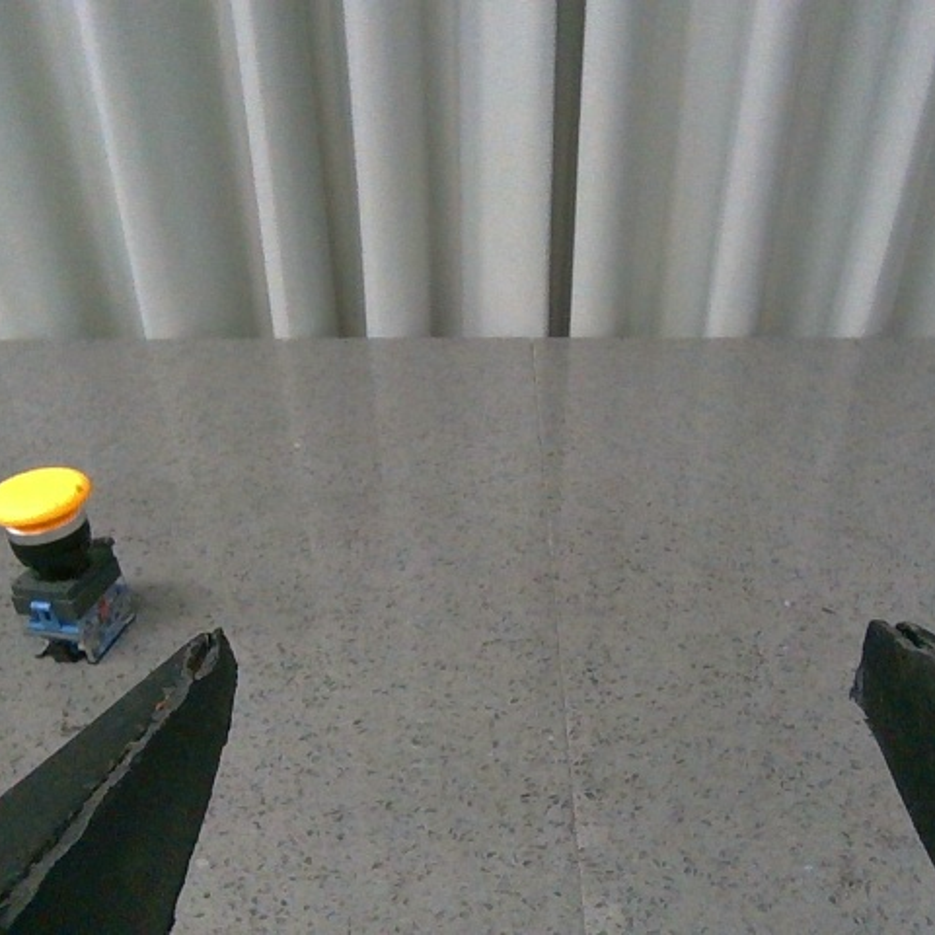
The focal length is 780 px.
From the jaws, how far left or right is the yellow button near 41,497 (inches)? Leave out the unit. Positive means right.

-6.6

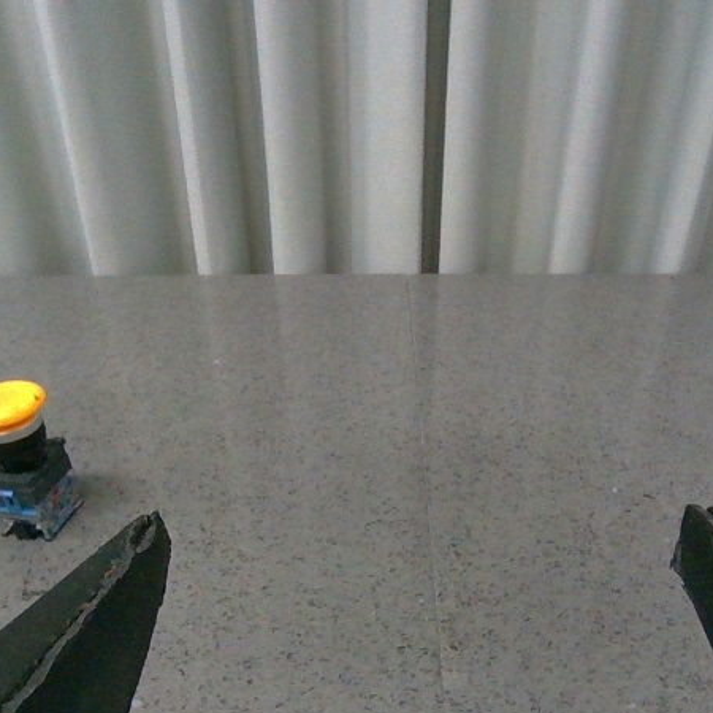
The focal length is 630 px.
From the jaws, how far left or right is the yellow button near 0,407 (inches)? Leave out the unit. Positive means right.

-6.8

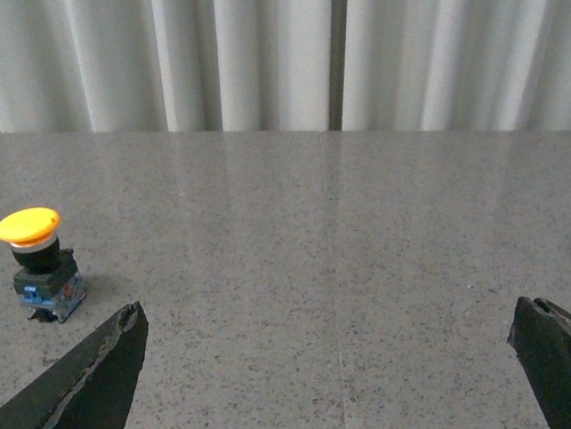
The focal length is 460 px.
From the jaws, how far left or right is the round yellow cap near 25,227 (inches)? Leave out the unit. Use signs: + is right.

-6.8

